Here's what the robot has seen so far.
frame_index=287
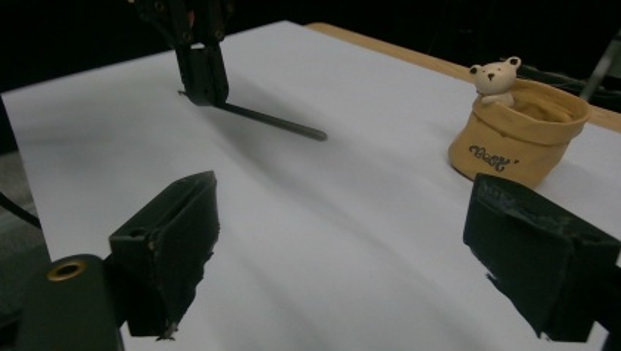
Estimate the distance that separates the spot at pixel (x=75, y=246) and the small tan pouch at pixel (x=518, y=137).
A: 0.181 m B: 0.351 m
B

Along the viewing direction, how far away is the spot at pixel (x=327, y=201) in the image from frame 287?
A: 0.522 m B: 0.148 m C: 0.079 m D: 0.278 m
D

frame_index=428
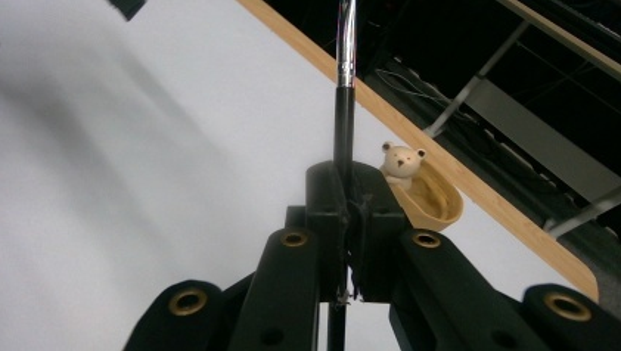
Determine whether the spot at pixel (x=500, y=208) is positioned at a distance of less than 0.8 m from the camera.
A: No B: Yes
B

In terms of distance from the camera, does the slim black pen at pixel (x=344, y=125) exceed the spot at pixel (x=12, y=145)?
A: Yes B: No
B

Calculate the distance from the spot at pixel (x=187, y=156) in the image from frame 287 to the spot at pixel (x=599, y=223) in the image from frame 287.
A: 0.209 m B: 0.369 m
B

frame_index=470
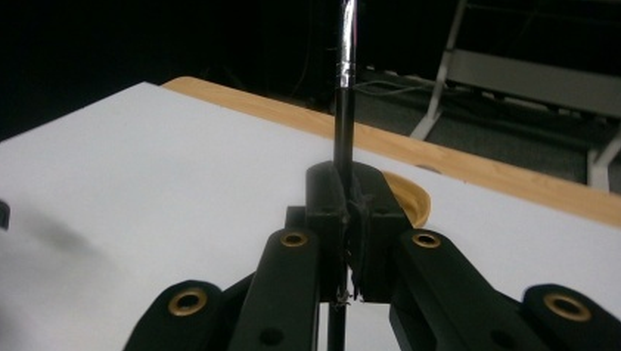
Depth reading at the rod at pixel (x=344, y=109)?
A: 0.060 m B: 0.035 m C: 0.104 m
C

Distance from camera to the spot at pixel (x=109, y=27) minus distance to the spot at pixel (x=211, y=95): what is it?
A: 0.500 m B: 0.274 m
A

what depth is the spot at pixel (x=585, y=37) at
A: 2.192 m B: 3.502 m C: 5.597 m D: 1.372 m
D

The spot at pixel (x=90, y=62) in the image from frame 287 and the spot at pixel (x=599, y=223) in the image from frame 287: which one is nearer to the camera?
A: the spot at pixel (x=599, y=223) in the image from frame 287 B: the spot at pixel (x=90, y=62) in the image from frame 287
A

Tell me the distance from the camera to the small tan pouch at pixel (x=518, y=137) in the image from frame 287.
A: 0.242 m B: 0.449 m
A

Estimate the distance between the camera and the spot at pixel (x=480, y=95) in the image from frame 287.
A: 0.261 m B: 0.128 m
A

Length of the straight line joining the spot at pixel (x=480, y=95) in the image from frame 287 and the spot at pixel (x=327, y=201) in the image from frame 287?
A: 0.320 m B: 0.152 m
B

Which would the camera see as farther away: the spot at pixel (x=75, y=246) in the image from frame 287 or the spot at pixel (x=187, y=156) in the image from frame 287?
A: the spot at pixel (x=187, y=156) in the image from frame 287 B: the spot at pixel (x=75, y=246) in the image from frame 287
A

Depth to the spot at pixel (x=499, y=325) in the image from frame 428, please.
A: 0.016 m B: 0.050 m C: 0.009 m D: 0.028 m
B

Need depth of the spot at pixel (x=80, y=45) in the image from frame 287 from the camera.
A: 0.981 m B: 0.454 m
A

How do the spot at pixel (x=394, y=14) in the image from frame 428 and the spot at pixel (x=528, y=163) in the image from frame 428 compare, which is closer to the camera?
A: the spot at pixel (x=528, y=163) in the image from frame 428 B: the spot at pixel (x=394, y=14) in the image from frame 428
B

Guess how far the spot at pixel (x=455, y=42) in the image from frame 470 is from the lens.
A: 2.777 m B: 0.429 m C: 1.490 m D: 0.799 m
C

